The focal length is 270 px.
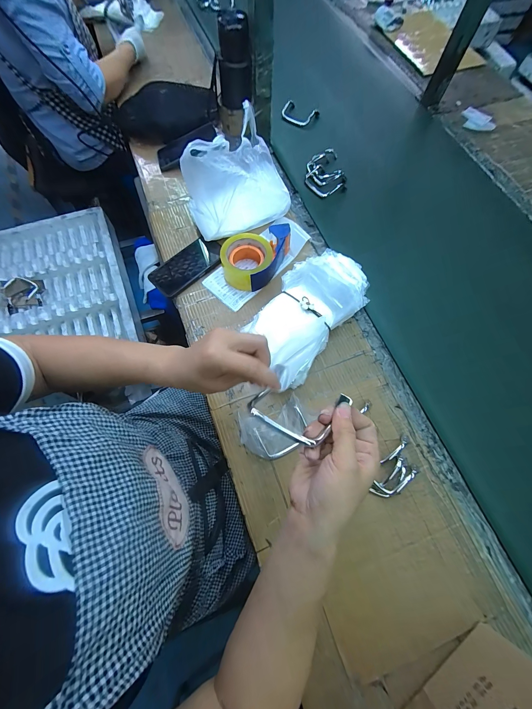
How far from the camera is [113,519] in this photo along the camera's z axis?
0.23 metres

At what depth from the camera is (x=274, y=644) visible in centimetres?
23.6

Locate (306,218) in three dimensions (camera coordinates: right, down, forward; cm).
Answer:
(9.8, -32.7, 64.0)

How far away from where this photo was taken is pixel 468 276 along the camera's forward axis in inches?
25.73

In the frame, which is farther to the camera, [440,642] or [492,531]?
[492,531]

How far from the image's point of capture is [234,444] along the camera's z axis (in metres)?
0.45

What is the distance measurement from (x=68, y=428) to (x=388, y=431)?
46.0 cm

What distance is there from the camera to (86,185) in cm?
98.4

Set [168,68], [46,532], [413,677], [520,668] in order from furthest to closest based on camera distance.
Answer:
1. [168,68]
2. [413,677]
3. [520,668]
4. [46,532]

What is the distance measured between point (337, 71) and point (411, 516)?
1327 mm

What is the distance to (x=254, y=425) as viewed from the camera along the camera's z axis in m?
0.44

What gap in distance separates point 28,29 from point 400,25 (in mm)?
1119

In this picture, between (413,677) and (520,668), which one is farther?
(413,677)

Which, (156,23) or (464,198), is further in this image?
(156,23)

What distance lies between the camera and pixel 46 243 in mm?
848

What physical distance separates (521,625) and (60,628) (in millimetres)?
568

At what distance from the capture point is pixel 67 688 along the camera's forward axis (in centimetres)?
15.3

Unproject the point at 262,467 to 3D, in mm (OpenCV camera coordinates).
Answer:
(-6, 186, 440)

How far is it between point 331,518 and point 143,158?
0.90 metres

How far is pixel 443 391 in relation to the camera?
62.9 centimetres

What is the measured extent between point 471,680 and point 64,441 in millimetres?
532

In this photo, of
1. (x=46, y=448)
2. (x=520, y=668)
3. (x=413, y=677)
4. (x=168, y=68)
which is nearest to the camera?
(x=46, y=448)

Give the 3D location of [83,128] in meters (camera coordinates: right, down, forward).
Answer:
(-0.556, -0.690, 0.811)
